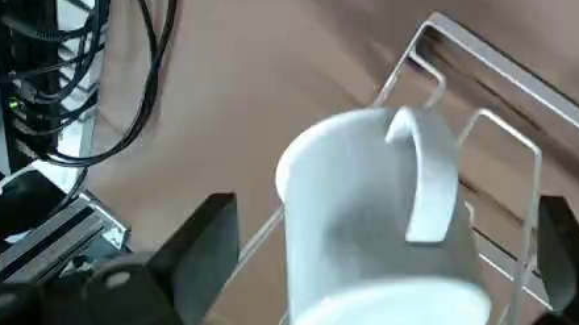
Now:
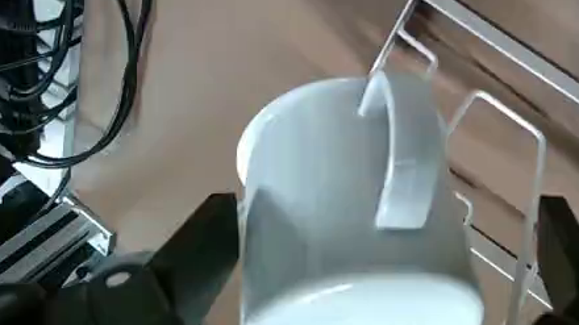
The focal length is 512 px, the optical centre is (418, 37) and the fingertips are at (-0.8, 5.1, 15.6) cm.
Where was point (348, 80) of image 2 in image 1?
[375, 111]
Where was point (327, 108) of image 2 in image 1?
[358, 137]
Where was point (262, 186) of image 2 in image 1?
[302, 205]
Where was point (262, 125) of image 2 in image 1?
[299, 151]
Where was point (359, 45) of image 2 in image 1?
[373, 64]
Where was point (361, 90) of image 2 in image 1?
[387, 120]
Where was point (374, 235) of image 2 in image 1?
[406, 251]
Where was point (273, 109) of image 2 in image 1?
[308, 137]
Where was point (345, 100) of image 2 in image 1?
[374, 130]
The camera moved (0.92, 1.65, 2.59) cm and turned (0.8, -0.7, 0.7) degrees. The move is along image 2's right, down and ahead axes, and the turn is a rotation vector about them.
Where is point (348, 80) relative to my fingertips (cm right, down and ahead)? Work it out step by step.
Match in image 1: (375, 111)
Lens distortion: small
With the camera's turn undone = (375, 111) rotated by (-0.8, 0.7, -0.7) degrees = (382, 119)
Disparity in y = 119 - 80 = 39 px
Pixels from centre = 119 - 37 = 82 px
Depth = (focal length × move down - pixels from centre × move ahead) / disparity = (512 × 1.65 - 82 × 2.59) / 39 = (844.8 - 212.38) / 39 = 632.42 / 39 = 16.2 cm
Right of the camera = (x - centre x) × depth / focal length = (348 - 418) × 16.2 / 512 = -2.2 cm
Down from the camera = (y - centre y) × depth / focal length = (80 - 37) × 16.2 / 512 = 1.4 cm
From the fingertips = (right, down, depth) - fingertips = (-2.2, 1.4, 16.2) - (-0.8, 5.1, 15.6) = (-1.4, -3.7, 0.6) cm
Would closing now pinch that exact spot? no
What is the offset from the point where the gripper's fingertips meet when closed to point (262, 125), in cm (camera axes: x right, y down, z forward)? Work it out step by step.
Match in image 1: (299, 151)
Lens distortion: small
With the camera's turn undone = (299, 151) rotated by (-0.8, 0.7, -0.7) degrees = (307, 160)
Disparity in x = 307 - 262 = 45 px
Pixels from centre = 307 - 418 = -111 px
Depth = (focal length × move right - pixels from centre × move ahead) / disparity = (512 × 0.92 - (-111) × 2.59) / 45 = (471.04 - (-287.49)) / 45 = 758.53 / 45 = 16.9 cm
Right of the camera = (x - centre x) × depth / focal length = (262 - 418) × 16.9 / 512 = -5.1 cm
Down from the camera = (y - centre y) × depth / focal length = (125 - 37) × 16.9 / 512 = 2.9 cm
From the fingertips = (right, down, depth) - fingertips = (-5.1, 2.9, 16.9) - (-0.8, 5.1, 15.6) = (-4.3, -2.2, 1.3) cm
Would closing now pinch that exact spot? no
